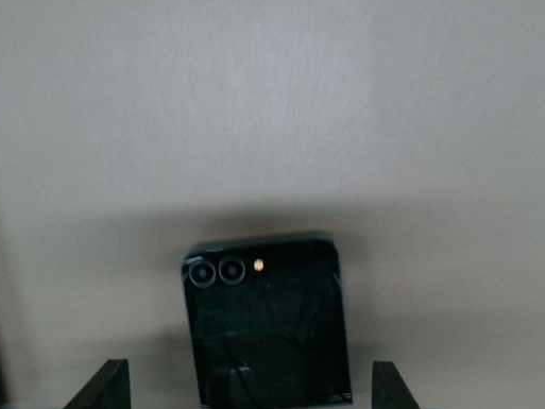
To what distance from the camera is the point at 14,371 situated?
0.198 metres

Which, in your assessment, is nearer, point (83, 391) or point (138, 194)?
point (83, 391)

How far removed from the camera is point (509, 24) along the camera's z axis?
0.181 meters

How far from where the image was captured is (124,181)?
0.188 metres

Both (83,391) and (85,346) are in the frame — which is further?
(85,346)

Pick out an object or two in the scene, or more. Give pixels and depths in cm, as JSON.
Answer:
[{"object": "small squarish black phone", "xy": [264, 327], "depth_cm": 18.0}]

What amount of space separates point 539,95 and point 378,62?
7.5 cm

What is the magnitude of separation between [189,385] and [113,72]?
150 mm

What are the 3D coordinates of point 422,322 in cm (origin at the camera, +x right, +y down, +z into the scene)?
(7.3, 5.7, 19.6)

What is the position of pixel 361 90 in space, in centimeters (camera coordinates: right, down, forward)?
(4.0, -5.1, 18.4)

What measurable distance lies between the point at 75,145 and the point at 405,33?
155 millimetres

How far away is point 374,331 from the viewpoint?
0.197 metres

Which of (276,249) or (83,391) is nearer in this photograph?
(83,391)

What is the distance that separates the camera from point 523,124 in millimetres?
186

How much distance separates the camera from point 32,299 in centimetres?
19.4

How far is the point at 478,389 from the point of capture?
0.201m

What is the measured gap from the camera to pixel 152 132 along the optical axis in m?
0.185

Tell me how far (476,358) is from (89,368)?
0.190 meters
